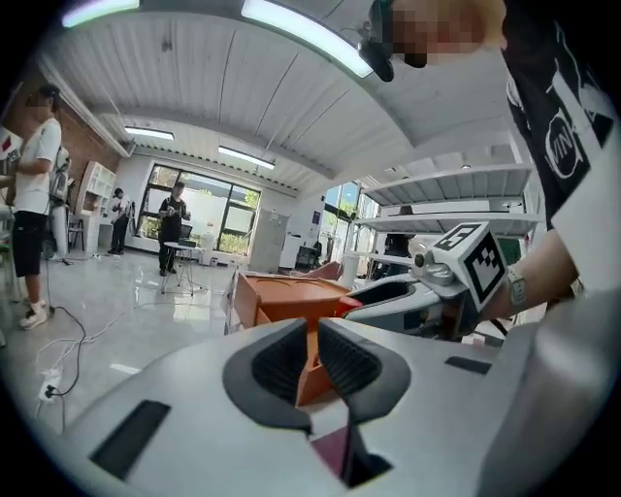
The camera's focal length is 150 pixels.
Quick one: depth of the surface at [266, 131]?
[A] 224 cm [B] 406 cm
A
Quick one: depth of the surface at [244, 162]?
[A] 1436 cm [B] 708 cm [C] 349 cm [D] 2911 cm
C
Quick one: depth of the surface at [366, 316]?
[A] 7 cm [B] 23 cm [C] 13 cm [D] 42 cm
C
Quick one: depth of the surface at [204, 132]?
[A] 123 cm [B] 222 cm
B
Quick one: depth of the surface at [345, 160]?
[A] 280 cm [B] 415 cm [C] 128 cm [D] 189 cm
A
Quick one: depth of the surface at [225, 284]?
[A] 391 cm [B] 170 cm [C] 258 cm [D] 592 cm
C
